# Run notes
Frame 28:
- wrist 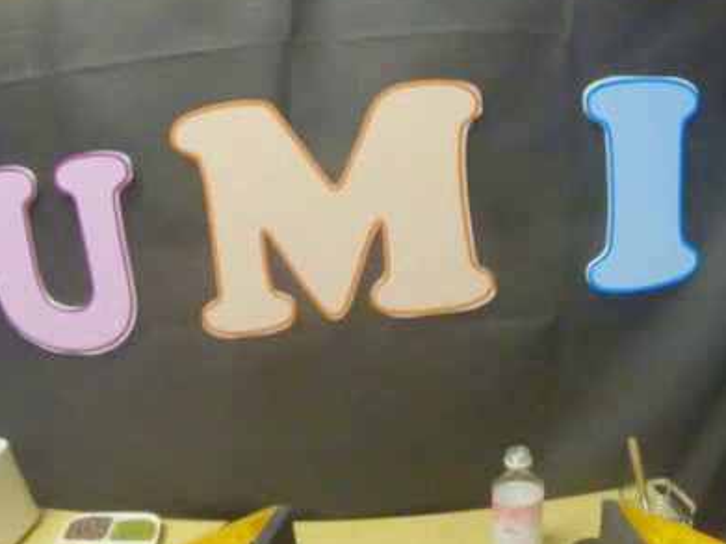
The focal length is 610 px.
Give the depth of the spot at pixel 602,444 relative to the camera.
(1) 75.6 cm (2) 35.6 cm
(1) 75.6 cm
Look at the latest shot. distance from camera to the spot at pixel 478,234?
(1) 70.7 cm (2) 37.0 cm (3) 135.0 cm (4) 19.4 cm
(1) 70.7 cm
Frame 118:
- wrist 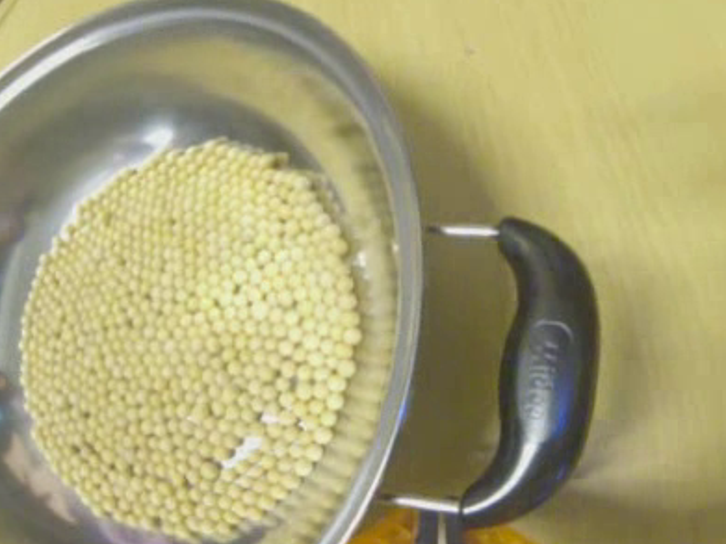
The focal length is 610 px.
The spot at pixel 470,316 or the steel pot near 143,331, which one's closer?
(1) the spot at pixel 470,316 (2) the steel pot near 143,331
(1) the spot at pixel 470,316
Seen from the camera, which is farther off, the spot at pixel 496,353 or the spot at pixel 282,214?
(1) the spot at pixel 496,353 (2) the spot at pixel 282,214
(2) the spot at pixel 282,214
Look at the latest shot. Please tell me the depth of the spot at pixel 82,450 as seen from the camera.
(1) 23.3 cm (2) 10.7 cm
(1) 23.3 cm
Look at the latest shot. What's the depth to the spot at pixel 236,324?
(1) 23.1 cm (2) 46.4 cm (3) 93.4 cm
(1) 23.1 cm
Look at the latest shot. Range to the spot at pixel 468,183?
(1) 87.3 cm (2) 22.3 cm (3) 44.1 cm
(2) 22.3 cm
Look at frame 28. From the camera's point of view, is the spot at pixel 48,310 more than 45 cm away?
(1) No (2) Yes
(2) Yes
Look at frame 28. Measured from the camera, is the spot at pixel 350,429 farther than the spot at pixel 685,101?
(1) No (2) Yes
(2) Yes
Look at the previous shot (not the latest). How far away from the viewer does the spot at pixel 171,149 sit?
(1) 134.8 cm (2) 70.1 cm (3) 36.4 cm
(2) 70.1 cm
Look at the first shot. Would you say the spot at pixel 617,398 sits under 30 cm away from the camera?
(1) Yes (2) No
(2) No
